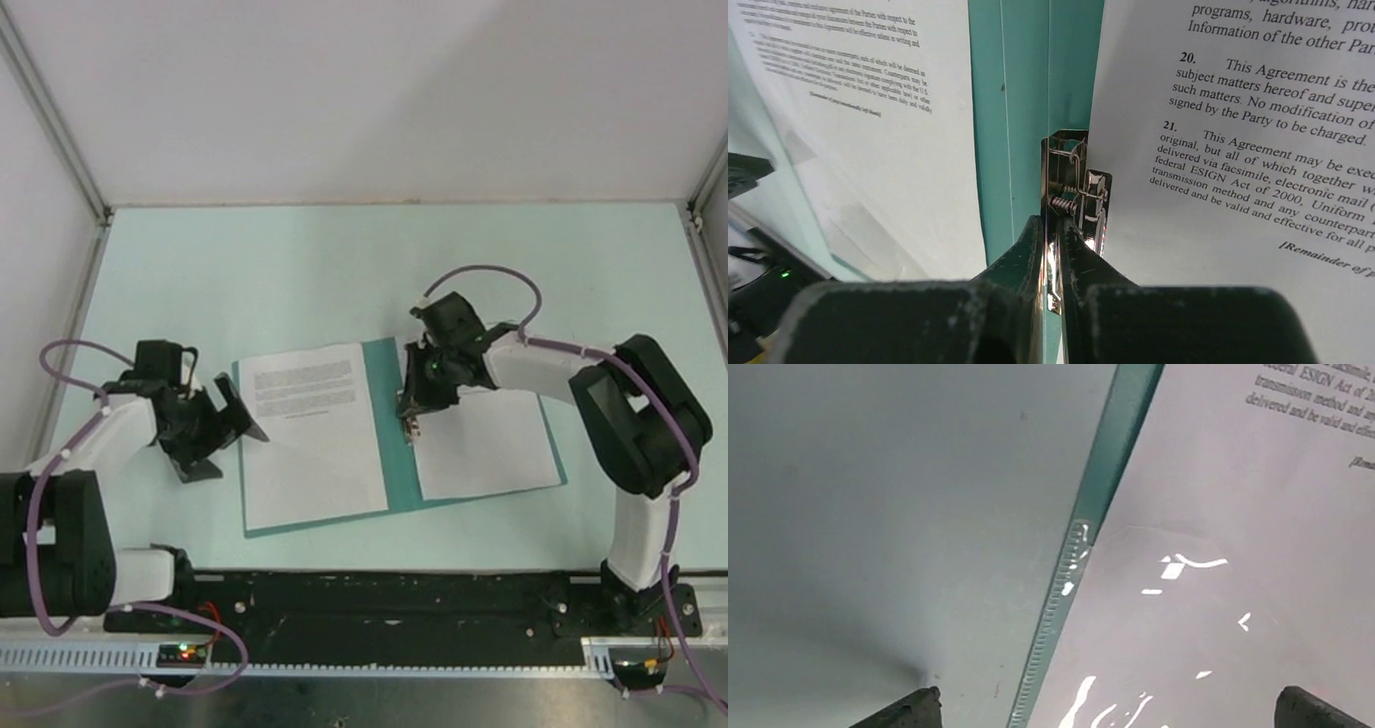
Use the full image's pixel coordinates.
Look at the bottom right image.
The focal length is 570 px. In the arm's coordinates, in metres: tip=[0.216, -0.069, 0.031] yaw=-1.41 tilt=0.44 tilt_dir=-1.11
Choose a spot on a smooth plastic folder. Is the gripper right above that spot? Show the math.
Smooth plastic folder: at (1125, 432)
Spot straight below the gripper: (1072, 639)
Gap right in the picture ≈ 0.015 m
Gap up in the picture ≈ 0.060 m
Picture right, in the arm's axes = (cos(yaw), sin(yaw)) = (cos(-1.41), sin(-1.41)) = (0.160, -0.987)
Picture up, in the arm's axes = (-sin(yaw), cos(yaw)) = (0.987, 0.160)
Move = gap right × picture right + gap up × picture up = 0.015 × (0.160, -0.987) + 0.060 × (0.987, 0.160) = (0.062, -0.005) m
New position = tip + move = (0.216, -0.069) + (0.062, -0.005) = (0.278, -0.074) m
Distance to move = √(0.062² + (-0.005)²) = 0.062 m
Lined up (within 0.02 m)? 0.062 ≥ 0.02, so no
